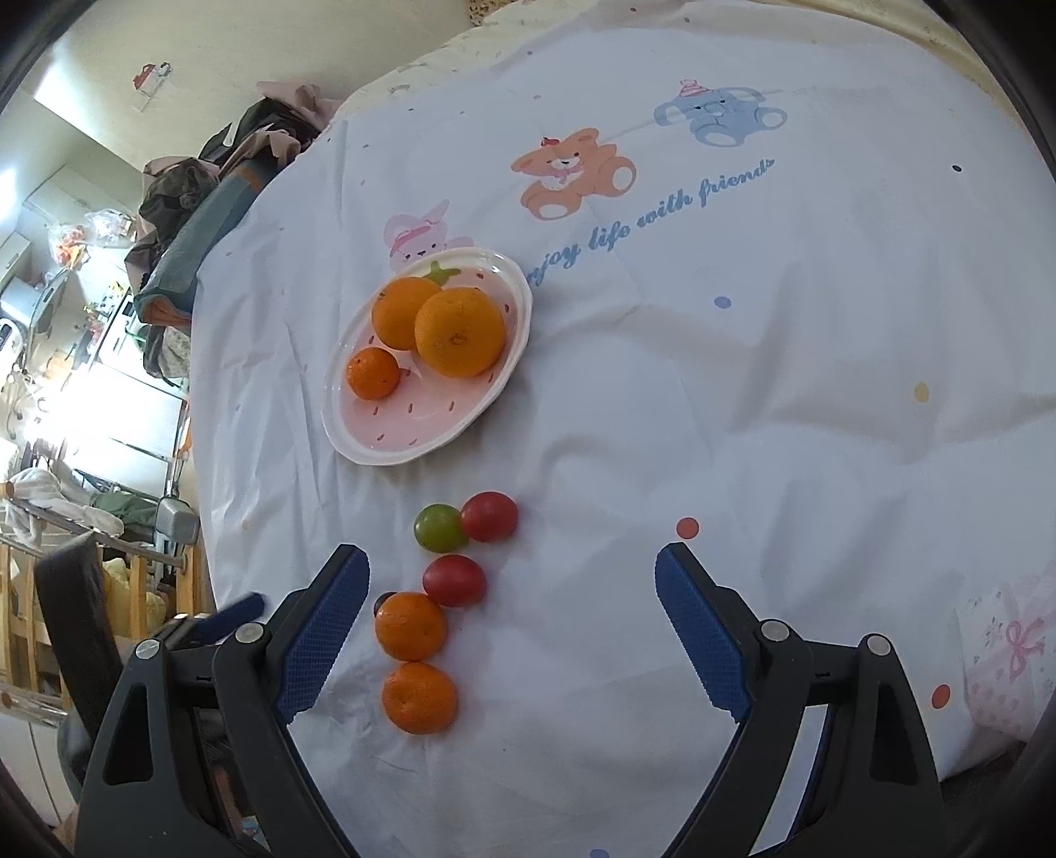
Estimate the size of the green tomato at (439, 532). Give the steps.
Actual size ≈ 3.1 cm
Endpoints: (431, 504), (446, 553)
Size in the image = √((446 - 431)² + (553 - 504)²) = 51 px
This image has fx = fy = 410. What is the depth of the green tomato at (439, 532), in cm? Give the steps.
Depth = focal length · actual size / size in the image = 410 · 3.1 / 51 = 24.9 cm
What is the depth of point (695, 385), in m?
0.204
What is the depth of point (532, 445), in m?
0.243
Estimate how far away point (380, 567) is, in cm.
26.6
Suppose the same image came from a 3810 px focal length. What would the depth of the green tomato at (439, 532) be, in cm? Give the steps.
Depth = focal length · actual size / size in the image = 3810 · 3.1 / 51 = 231.6 cm
